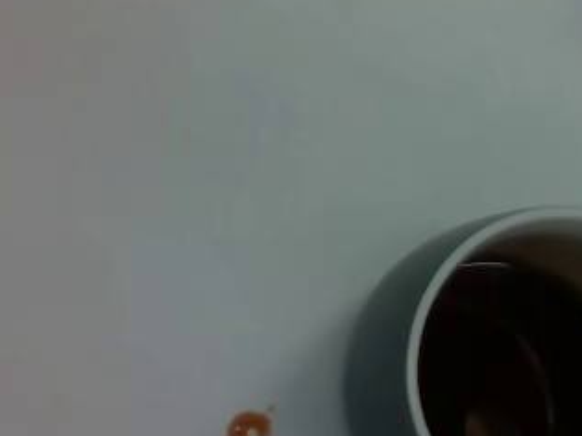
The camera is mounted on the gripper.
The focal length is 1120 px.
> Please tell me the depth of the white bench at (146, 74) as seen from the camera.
13.7 in.
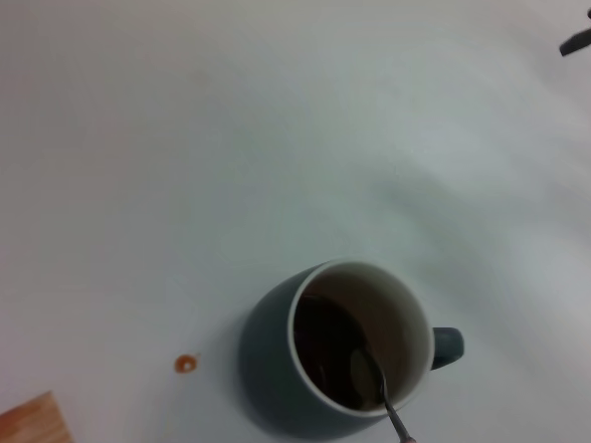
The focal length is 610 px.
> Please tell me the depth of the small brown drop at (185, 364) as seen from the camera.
13.7 in.
